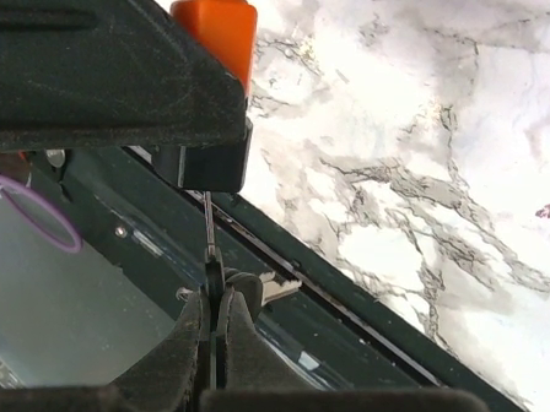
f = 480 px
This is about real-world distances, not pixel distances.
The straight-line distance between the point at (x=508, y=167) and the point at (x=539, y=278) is 2.5 inches.
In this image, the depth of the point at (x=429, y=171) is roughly 11.0 inches.
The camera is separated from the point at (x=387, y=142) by 11.3 inches.
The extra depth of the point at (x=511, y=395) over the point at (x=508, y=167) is 1.6 inches.
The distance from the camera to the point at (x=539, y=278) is 10.5 inches.
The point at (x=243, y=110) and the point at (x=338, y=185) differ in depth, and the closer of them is the point at (x=243, y=110).
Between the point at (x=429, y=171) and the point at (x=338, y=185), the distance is 2.3 inches.
